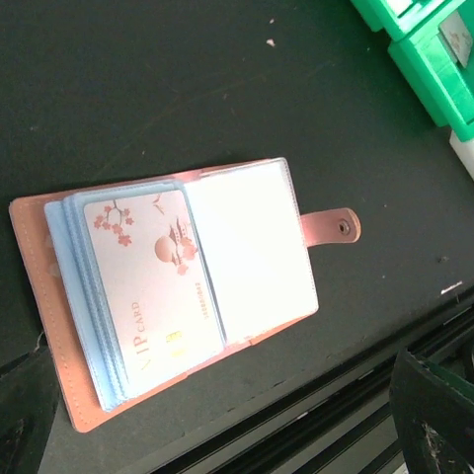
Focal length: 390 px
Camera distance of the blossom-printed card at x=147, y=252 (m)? 0.183
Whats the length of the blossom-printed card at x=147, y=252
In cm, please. 8.7
